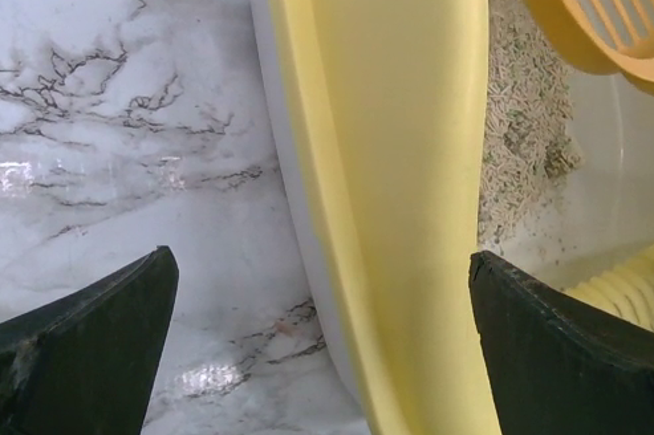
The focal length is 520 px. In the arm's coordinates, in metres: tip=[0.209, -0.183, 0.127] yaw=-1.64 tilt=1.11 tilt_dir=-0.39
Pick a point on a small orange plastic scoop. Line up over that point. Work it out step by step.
Small orange plastic scoop: pixel (629, 16)
Spot straight below the gripper: (203, 268)
Gap right in the picture ≈ 0.135 m
Gap up in the picture ≈ 0.103 m
Picture right, in the arm's axes = (cos(yaw), sin(yaw)) = (cos(-1.64), sin(-1.64)) = (-0.069, -0.998)
Picture up, in the arm's axes = (-sin(yaw), cos(yaw)) = (0.998, -0.069)
Move = gap right × picture right + gap up × picture up = 0.135 × (-0.069, -0.998) + 0.103 × (0.998, -0.069) = (0.093, -0.142) m
New position = tip + move = (0.209, -0.183) + (0.093, -0.142) = (0.302, -0.325) m
Distance to move = √(0.093² + (-0.142)²) = 0.170 m
Lined up already (within 0.02 m)? 0.170 ≥ 0.02, so no
